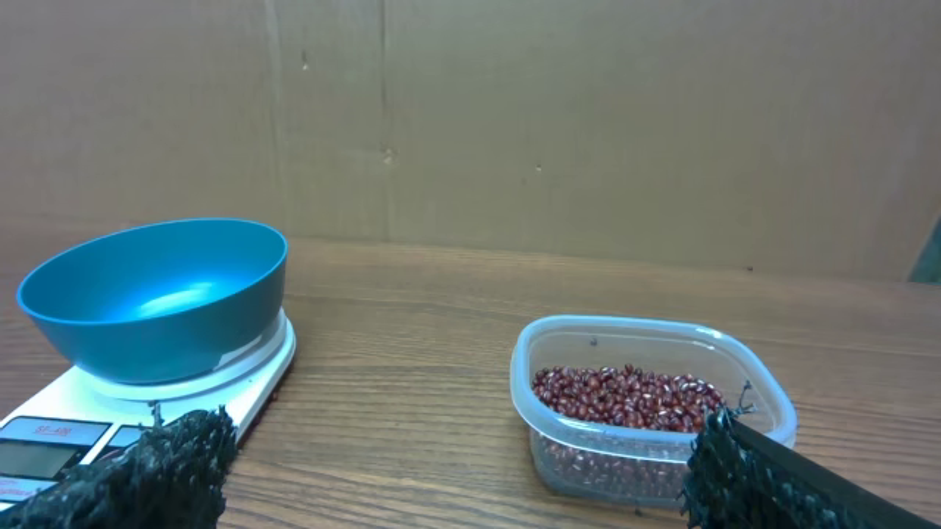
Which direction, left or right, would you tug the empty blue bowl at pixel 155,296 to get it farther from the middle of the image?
Left
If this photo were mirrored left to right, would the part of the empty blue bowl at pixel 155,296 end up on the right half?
Yes
